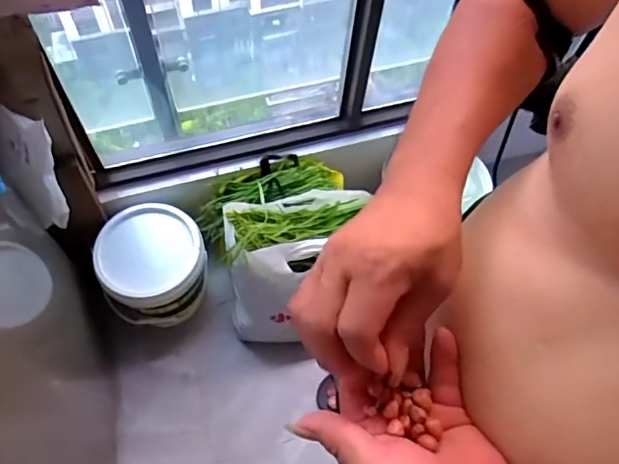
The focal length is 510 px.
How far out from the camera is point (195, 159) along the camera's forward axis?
4.209ft

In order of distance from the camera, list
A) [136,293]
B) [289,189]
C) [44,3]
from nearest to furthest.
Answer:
[44,3] → [136,293] → [289,189]

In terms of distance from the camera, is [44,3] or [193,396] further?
[193,396]

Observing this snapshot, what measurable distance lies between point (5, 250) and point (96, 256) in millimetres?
187

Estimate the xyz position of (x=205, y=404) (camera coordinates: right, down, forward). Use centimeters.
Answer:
(-25.5, 42.3, 124.7)

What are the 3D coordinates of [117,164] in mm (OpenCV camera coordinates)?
(-475, -166, 1249)

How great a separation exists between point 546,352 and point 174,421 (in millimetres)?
1113

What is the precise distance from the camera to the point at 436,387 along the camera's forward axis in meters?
0.343

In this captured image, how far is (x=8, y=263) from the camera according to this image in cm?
108.0

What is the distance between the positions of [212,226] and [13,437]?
61.4cm

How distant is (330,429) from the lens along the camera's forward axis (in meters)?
0.309

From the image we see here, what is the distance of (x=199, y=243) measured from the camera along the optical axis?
1221mm

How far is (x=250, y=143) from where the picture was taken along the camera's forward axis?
52.08 inches

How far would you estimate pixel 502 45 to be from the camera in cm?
37.4

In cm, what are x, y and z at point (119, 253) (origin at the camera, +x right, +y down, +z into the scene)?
(-44.5, 5.0, 118.2)

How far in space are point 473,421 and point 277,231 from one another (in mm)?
795

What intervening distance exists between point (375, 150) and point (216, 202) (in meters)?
0.449

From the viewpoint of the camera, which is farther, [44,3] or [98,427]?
[98,427]

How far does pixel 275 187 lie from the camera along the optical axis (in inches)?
49.10

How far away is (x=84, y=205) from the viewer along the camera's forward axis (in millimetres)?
1152

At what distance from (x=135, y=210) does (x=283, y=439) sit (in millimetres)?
663

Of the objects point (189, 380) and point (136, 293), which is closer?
point (136, 293)

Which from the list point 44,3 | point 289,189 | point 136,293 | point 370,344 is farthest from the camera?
point 289,189
